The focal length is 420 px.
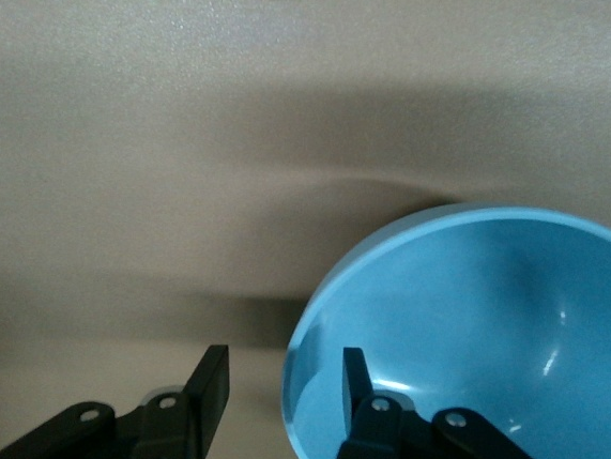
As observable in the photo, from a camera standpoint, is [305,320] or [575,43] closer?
[305,320]

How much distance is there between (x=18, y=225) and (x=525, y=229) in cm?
20.9

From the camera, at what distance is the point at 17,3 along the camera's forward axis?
5.93 inches

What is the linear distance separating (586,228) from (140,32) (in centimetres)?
16.3

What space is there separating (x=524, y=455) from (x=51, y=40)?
0.20 m

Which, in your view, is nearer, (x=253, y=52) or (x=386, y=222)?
(x=253, y=52)

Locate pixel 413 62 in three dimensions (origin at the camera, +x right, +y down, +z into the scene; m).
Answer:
(0.041, -0.063, 0.155)

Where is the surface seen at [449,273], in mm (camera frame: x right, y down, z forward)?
(62, 19, 177)

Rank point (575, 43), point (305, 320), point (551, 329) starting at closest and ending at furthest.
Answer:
point (305, 320), point (575, 43), point (551, 329)

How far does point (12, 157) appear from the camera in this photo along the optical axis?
0.17 m

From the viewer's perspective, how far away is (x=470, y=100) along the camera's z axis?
15.9 cm

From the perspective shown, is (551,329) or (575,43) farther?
(551,329)

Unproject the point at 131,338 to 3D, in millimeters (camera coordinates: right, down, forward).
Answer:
(-84, 52, 199)

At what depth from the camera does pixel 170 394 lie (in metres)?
0.12

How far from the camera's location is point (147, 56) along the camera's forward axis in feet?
0.51

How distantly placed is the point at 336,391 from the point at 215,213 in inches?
3.63

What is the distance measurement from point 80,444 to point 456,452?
91 mm

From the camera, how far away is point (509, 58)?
0.15 metres

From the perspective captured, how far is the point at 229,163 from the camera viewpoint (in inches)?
6.66

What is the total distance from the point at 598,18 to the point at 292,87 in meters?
0.11

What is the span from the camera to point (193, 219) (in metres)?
0.18

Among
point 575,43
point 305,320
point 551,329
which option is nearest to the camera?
point 305,320

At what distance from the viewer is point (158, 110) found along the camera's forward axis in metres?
0.16
